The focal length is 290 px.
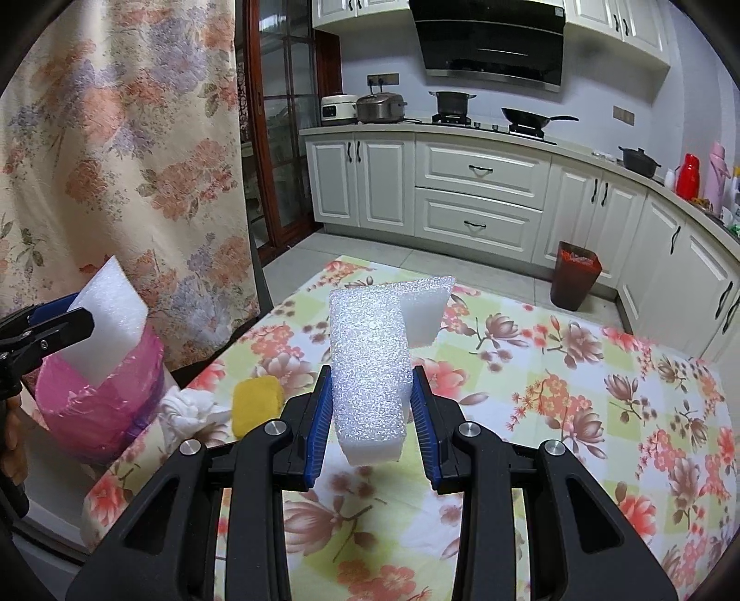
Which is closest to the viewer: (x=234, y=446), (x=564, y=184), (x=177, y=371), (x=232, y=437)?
(x=234, y=446)

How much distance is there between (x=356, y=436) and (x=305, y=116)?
2279mm

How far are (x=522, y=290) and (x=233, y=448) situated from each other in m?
1.609

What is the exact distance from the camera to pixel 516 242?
1414 mm

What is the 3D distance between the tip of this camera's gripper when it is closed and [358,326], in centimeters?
2.8

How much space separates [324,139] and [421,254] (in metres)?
0.966

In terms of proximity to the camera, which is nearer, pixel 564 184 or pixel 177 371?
pixel 177 371

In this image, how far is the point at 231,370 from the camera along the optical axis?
12.35 inches

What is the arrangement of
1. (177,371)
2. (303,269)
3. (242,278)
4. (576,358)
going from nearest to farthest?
(576,358) < (177,371) < (242,278) < (303,269)

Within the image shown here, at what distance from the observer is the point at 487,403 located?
264 mm

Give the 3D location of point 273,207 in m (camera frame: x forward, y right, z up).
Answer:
(1.816, -0.679, 0.682)

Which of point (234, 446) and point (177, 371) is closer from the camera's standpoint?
point (234, 446)

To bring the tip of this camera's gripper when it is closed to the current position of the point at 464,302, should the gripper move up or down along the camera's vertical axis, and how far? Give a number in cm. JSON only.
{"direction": "up", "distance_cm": 4.2}

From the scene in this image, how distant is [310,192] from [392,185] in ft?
2.540

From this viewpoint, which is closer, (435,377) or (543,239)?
(435,377)

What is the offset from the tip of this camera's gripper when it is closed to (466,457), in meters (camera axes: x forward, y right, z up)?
(-0.060, 0.026, -0.006)

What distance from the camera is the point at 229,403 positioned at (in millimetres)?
276

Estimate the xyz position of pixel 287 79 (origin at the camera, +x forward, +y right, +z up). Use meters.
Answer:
(1.471, -0.588, 1.590)

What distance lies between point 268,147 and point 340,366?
191.9 cm

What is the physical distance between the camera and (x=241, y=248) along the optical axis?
0.611 metres

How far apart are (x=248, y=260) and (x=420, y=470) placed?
0.601m

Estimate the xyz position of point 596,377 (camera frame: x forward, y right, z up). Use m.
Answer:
(0.266, 0.280, -0.090)

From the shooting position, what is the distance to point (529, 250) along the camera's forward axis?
1400 mm

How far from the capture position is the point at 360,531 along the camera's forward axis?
0.174 meters

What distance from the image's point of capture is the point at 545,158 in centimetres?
108.1

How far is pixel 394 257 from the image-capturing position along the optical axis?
171.0 centimetres

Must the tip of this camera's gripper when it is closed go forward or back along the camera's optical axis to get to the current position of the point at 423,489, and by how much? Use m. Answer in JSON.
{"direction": "forward", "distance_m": 0.072}
